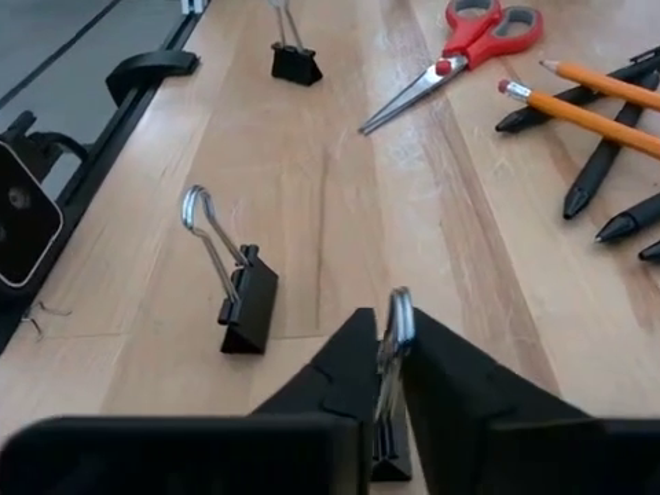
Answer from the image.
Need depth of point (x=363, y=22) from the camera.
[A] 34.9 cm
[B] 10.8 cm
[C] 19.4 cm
A
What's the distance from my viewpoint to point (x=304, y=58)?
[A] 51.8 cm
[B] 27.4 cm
B
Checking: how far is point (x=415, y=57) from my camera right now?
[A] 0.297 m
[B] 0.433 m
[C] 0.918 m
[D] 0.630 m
A
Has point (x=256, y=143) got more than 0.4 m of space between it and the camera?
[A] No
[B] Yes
A
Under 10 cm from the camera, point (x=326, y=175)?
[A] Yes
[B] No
B
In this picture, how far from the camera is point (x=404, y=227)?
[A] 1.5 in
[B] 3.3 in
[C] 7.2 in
C
